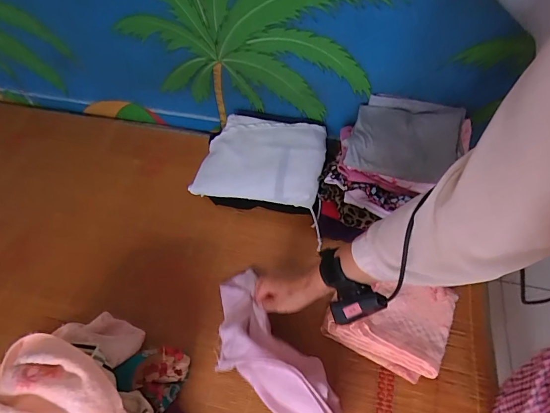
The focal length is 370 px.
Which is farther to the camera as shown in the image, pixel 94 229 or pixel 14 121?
pixel 14 121

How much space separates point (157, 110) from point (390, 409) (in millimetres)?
777

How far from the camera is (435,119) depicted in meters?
0.67

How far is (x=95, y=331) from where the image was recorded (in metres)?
0.57

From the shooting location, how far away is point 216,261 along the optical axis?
2.344ft

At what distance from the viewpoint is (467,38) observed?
2.151 ft

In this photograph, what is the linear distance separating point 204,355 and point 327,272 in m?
0.28

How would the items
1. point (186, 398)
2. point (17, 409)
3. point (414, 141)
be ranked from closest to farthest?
point (17, 409) < point (186, 398) < point (414, 141)

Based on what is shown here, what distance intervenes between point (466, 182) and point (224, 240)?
0.52 metres

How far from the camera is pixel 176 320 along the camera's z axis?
2.108ft

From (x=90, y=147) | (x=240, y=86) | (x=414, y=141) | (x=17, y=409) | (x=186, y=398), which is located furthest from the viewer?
(x=90, y=147)

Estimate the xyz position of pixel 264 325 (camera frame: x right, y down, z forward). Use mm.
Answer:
(-16, 183, 568)

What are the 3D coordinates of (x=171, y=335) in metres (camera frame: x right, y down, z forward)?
(-0.174, 0.218, 0.625)

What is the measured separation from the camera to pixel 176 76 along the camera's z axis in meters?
0.76

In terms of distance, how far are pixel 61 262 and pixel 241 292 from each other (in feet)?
1.23

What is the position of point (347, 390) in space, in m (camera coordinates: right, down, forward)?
(0.113, 0.289, 0.581)

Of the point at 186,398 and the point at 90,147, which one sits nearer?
the point at 186,398

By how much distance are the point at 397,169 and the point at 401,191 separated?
0.05 meters

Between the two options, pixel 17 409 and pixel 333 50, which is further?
pixel 333 50

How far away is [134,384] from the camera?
1.743 ft

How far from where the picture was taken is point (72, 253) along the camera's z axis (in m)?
0.75

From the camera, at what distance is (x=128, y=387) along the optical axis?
527 mm

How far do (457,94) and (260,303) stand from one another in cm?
50.9
